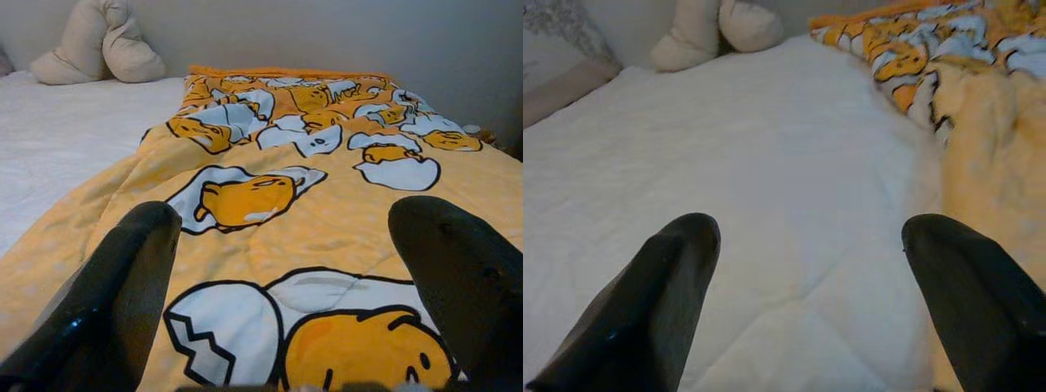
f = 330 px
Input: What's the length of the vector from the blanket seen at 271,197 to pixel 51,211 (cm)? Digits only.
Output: 25.6
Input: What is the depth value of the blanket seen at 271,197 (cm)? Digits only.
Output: 45.1
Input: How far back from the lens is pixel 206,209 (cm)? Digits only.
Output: 40.8
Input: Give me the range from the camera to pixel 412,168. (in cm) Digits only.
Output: 51.9
